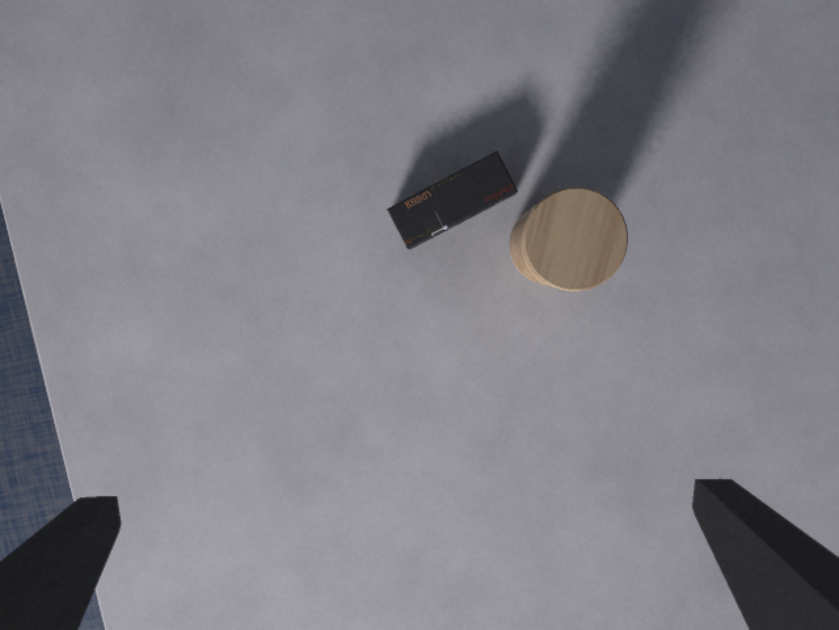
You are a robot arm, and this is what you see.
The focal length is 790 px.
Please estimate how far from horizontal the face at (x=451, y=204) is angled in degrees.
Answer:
0
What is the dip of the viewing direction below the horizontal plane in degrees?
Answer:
85
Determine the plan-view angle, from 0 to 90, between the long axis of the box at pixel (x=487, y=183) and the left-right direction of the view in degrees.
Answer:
27
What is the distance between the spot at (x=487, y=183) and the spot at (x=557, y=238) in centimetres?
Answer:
7.0
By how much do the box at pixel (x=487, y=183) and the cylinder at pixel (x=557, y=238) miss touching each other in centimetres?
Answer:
0.9
